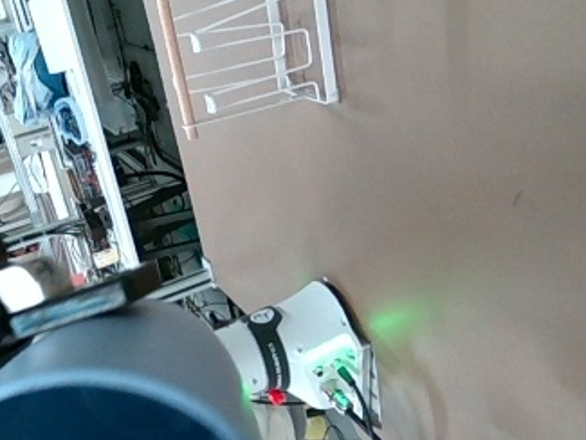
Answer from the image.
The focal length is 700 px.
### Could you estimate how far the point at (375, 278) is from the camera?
96.7 centimeters

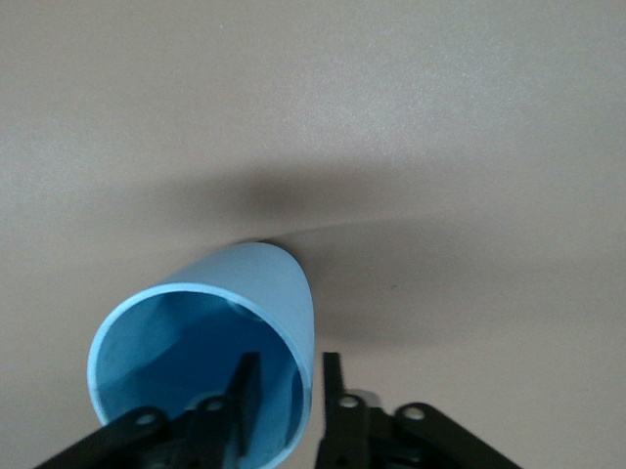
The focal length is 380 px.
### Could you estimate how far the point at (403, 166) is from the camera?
21.2 centimeters

